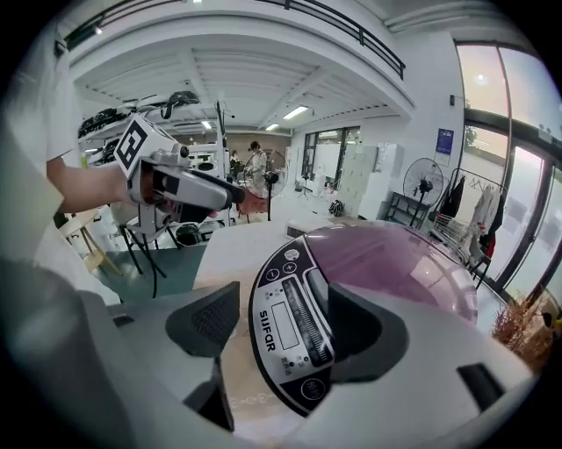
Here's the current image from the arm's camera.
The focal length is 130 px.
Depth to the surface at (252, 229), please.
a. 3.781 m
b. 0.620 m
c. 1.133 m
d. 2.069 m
b
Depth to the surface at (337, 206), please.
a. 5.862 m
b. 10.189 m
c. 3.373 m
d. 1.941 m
c
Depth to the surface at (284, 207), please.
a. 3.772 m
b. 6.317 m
a
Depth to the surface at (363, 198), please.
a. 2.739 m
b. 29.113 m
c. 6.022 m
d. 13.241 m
a
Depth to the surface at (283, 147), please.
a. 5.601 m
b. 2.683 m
a
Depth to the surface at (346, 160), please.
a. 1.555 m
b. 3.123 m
b
